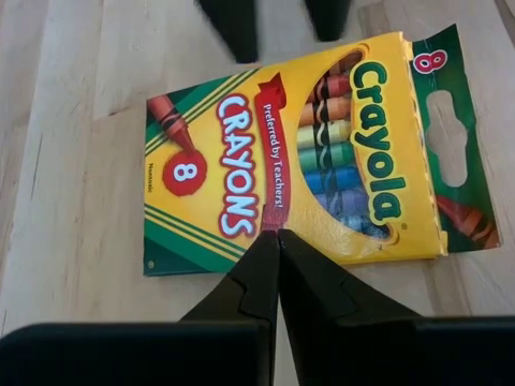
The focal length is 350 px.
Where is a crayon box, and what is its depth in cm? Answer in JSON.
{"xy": [288, 148], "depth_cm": 10.2}
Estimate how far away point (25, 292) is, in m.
0.14
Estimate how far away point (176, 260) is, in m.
0.10
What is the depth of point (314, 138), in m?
0.10
